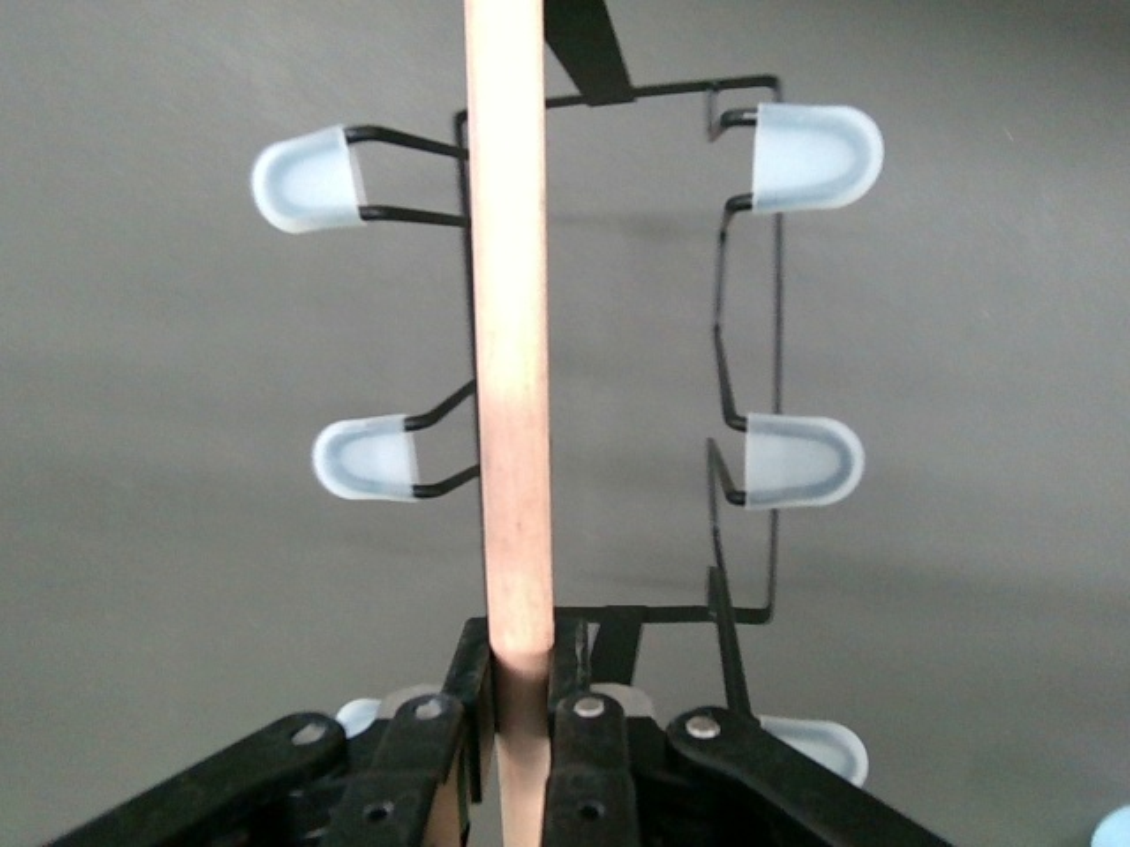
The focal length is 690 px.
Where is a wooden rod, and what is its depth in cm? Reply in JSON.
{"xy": [504, 27], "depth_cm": 11.4}
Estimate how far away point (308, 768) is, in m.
0.104
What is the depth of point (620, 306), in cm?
44.9
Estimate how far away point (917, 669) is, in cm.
51.9
